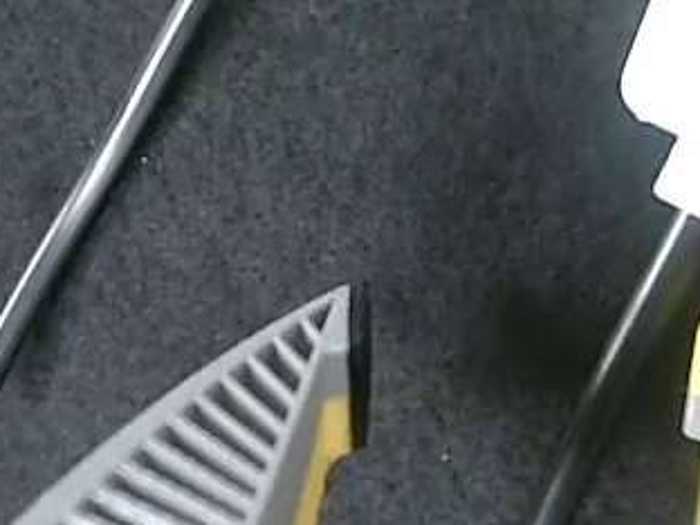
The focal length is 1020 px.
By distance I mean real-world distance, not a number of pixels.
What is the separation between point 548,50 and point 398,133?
0.02m

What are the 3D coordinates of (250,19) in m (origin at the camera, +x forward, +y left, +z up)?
(0.144, 0.014, 0.035)

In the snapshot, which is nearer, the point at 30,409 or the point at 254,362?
the point at 254,362

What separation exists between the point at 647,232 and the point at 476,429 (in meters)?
0.04

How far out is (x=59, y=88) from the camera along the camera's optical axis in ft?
0.52

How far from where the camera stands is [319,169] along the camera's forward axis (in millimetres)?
142

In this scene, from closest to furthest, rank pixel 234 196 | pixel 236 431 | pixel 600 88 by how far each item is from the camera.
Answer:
pixel 236 431 < pixel 600 88 < pixel 234 196

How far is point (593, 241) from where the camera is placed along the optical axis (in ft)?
0.42

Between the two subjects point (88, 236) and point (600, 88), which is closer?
point (600, 88)

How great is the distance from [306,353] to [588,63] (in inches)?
2.01

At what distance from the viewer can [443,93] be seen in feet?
0.44

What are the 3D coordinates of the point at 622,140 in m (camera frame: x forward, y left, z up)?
(0.125, -0.034, 0.015)

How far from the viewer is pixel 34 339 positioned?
164mm

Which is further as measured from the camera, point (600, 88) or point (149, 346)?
point (149, 346)

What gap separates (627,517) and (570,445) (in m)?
0.01

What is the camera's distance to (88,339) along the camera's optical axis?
16.0cm

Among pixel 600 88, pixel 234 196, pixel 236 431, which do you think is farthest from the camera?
pixel 234 196

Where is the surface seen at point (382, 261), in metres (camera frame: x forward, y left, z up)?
(0.140, -0.004, 0.000)

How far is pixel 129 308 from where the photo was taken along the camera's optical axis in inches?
6.16

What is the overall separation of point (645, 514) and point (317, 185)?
0.06 meters

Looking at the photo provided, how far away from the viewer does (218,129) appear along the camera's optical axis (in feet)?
0.48

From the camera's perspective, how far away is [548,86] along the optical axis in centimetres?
12.8
